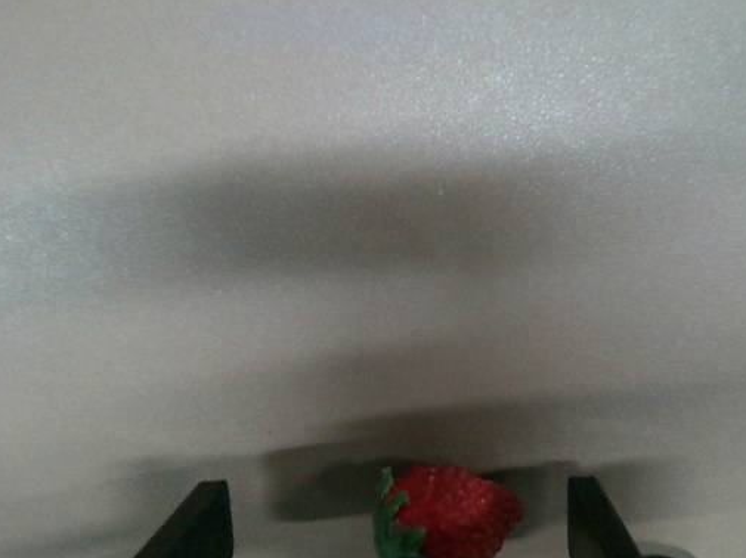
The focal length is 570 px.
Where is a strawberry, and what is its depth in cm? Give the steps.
Pixel: (445, 520)
Opposite edges: (377, 506), (492, 556)
Apparent size = √((492 − 377)² + (556 − 506)²) = 125 px
Physical size ≈ 3.0 cm
Distance from the camera = focal length × physical size / apparent size = 570 × 3.0 / 125 = 13.7 cm
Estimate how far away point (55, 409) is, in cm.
15.1
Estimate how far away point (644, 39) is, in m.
0.128
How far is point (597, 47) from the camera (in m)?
0.128
